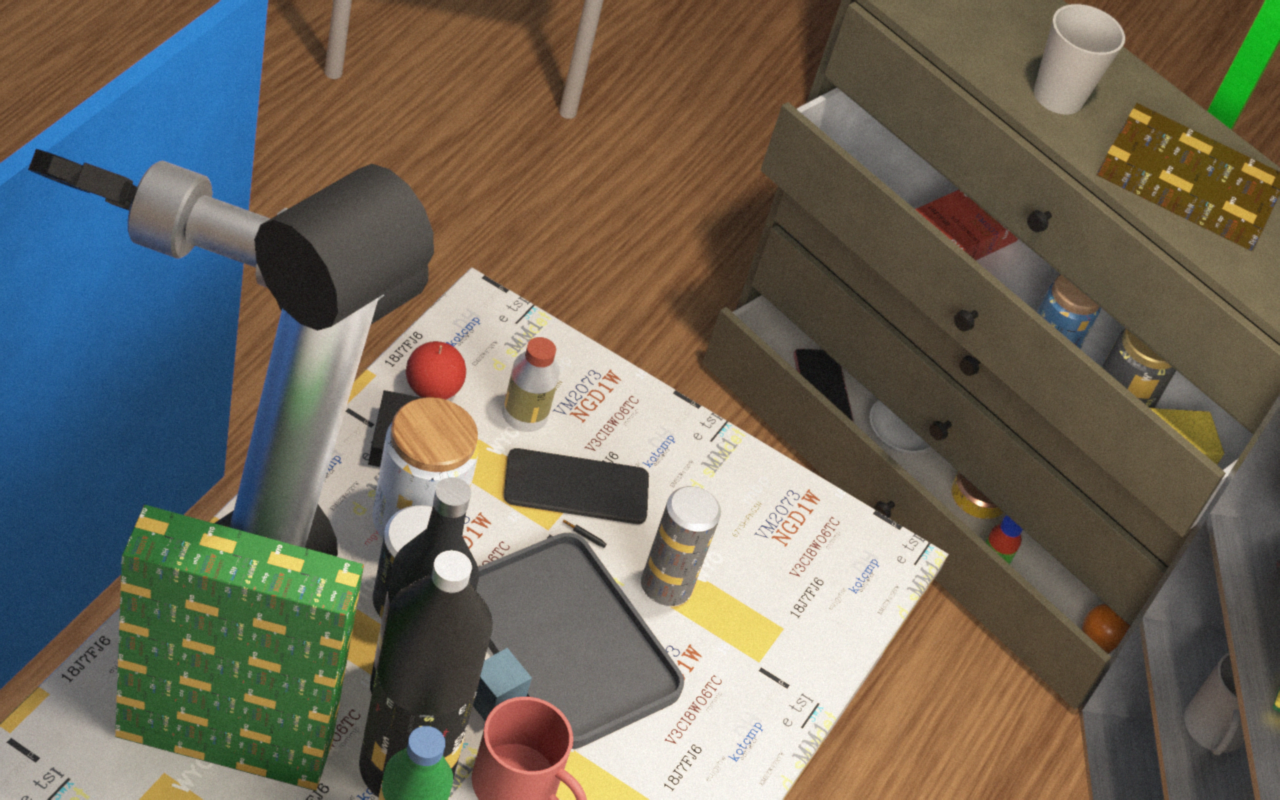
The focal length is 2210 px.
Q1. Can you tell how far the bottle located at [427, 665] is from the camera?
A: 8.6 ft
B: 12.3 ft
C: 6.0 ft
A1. C: 6.0 ft

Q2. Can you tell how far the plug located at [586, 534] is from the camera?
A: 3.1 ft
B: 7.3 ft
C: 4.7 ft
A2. B: 7.3 ft

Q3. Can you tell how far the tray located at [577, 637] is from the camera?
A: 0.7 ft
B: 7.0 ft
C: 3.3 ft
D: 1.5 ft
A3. B: 7.0 ft

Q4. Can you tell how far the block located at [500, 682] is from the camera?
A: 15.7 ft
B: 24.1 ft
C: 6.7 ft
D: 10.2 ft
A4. C: 6.7 ft

